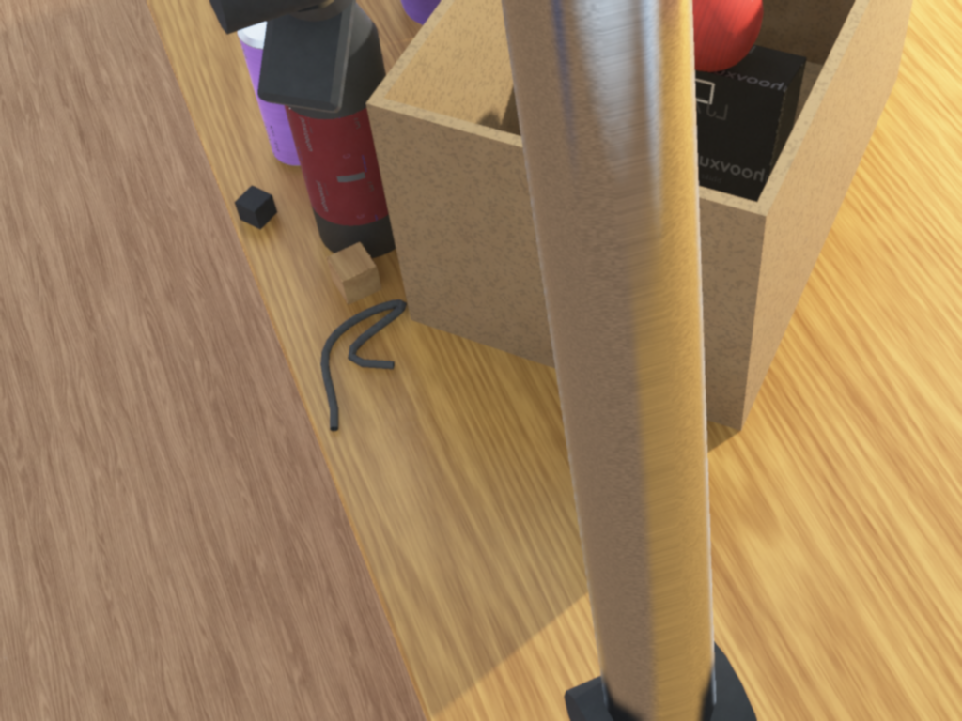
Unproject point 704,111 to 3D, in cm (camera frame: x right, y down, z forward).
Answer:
(16.6, -18.6, 102.3)

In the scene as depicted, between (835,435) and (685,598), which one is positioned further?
(835,435)

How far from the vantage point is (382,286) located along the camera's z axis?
1056 mm

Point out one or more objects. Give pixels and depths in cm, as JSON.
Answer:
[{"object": "cube", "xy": [354, 273], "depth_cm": 102.9}]

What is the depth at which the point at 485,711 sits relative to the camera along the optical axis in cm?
84.6

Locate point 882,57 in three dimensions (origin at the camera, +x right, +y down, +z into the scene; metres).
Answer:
(0.298, -0.225, 1.018)

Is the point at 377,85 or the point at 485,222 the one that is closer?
the point at 485,222

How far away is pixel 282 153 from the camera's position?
1.130m

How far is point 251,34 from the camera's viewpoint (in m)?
1.041

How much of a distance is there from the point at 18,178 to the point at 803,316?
156.5 centimetres

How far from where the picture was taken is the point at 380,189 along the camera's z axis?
40.23 inches

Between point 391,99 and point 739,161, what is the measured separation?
301mm

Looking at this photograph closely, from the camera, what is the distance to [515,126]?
1084 millimetres

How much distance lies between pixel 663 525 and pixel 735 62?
1.899 feet

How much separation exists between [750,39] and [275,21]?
427 mm

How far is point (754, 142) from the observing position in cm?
101.9

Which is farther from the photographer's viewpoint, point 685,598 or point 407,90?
point 407,90

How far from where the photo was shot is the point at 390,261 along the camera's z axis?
1.071m
